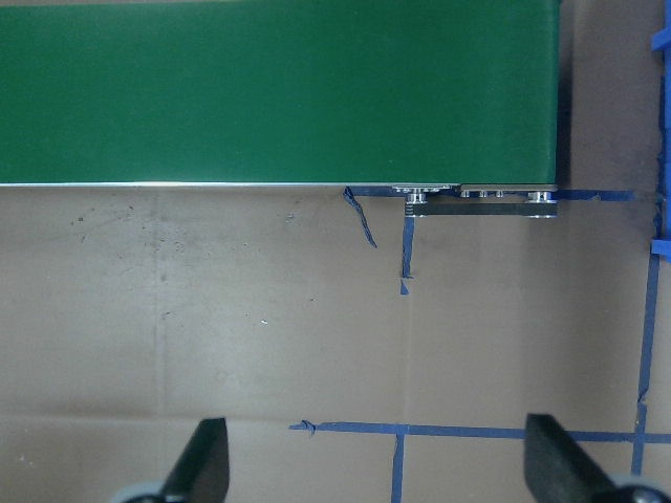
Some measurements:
Prompt: Estimate how far from the lens the surface at (133, 356) is.
Options: 91 cm | 50 cm
Response: 50 cm

Prompt: Say the depth of the surface at (593, 195).
Options: 221 cm | 21 cm | 47 cm | 102 cm
Response: 47 cm

Prompt: What's the distance between the surface at (133, 356) and the surface at (593, 195)?
Options: 104 cm | 23 cm | 222 cm | 48 cm
Response: 48 cm

Prompt: Between the surface at (92, 339) and the surface at (206, 465), how far is it?
Options: 21 cm | 44 cm | 92 cm
Response: 44 cm

Prompt: In terms of distance from the camera, does the surface at (206, 465) exceed the surface at (650, 63)?
Options: Yes | No
Response: No

Prompt: Please report the distance between the lens and the surface at (238, 55).
Options: 40 cm | 66 cm
Response: 40 cm

Prompt: I'd like the distance from the camera to the surface at (349, 425).
Options: 104 cm | 49 cm
Response: 49 cm

